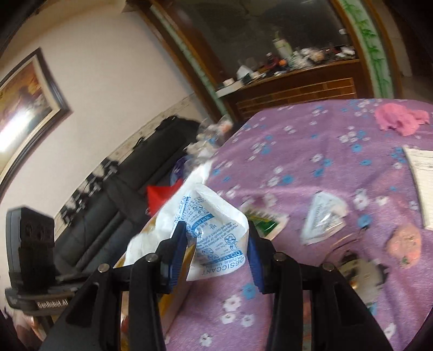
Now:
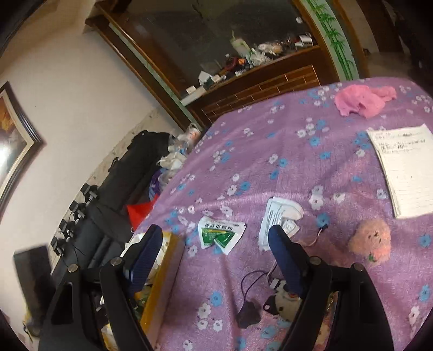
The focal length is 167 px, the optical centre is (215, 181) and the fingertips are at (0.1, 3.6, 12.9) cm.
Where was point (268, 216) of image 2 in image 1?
[317, 209]
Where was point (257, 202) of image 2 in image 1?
[304, 195]
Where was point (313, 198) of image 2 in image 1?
[359, 198]
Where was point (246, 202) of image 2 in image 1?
[292, 193]
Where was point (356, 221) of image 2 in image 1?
[393, 225]
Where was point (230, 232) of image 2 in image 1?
[274, 222]
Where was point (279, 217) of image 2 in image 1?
[327, 211]
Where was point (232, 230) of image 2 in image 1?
[276, 220]
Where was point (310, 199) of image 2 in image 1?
[355, 199]
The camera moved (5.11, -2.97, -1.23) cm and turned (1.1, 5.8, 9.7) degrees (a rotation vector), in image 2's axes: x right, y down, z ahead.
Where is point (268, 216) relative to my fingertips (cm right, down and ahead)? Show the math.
Match in image 1: (317, 209)
Lens distortion: too large to triangulate
Depth ~ 22.9 cm
Right of the camera ~ 7.7 cm
Down from the camera ~ 5.1 cm
Offset = (right, down, depth) - fingertips = (7.7, 5.1, 22.9) - (0.1, 3.6, 12.9) = (7.6, 1.5, 10.0) cm
Would the fingertips close on that exact spot? no
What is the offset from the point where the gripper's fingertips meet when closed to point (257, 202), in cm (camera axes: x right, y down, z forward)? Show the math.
Match in image 1: (304, 195)
Lens distortion: too large to triangulate
Depth ~ 26.7 cm
Right of the camera ~ 6.9 cm
Down from the camera ~ 3.5 cm
Offset = (right, down, depth) - fingertips = (6.9, 3.5, 26.7) - (0.1, 3.6, 12.9) = (6.8, -0.1, 13.8) cm
Would the fingertips close on that exact spot? no
